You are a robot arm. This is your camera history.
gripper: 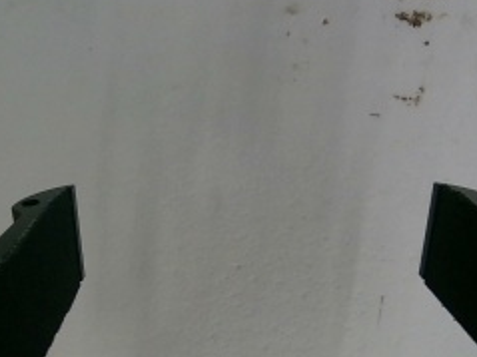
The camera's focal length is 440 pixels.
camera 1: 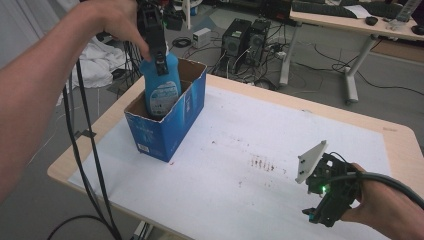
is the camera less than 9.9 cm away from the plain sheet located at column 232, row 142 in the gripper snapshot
Nope

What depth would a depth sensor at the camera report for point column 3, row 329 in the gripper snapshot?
It's roughly 6.4 cm from the lens.

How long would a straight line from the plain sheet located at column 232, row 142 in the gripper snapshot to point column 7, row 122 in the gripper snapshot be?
Approximately 8.7 cm.

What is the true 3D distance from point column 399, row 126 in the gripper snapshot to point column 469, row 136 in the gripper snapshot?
roughly 3.5 cm

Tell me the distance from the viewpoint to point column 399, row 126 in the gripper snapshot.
Depth: 19.3 cm.

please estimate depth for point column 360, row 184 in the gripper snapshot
19.3 cm or so.

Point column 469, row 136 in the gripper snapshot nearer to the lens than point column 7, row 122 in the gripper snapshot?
Nope

